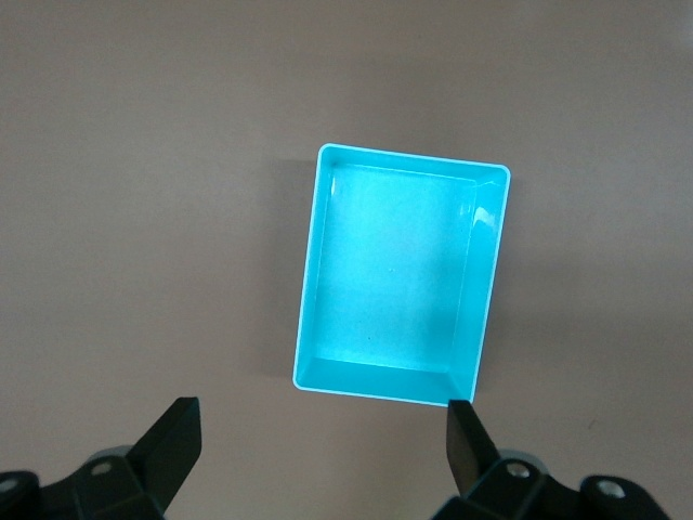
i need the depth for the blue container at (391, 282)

roughly 64.0 cm

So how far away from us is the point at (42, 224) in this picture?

roughly 63.2 cm

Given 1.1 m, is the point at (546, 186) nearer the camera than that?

yes

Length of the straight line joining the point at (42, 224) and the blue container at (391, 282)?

roughly 53.7 cm

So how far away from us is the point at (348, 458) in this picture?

roughly 67.4 cm

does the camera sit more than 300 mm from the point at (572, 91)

yes

